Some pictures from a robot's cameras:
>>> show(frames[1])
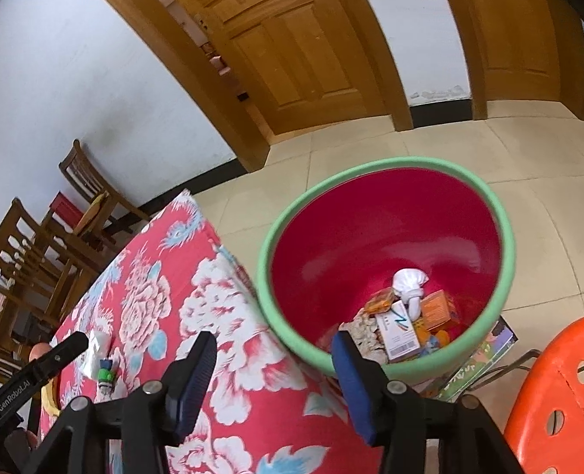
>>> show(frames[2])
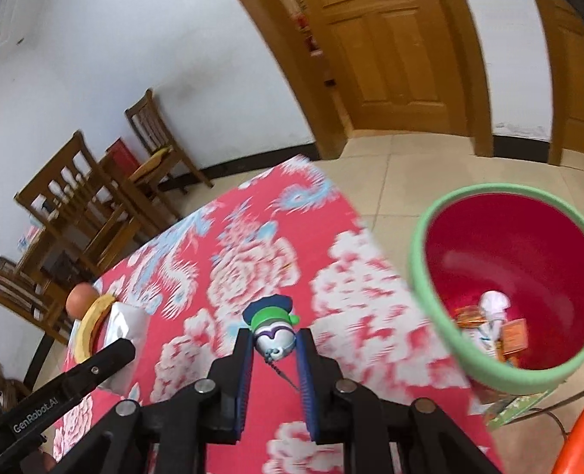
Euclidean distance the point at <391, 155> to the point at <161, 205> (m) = 1.602
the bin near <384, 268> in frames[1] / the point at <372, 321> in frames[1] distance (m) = 0.092
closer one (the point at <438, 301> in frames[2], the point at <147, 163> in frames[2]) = point at <438, 301> in frames[2]
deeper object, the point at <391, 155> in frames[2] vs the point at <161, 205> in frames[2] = point at <161, 205> in frames[2]
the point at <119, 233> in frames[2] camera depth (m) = 1.077
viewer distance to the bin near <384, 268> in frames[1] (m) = 0.424
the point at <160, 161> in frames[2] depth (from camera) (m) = 1.612
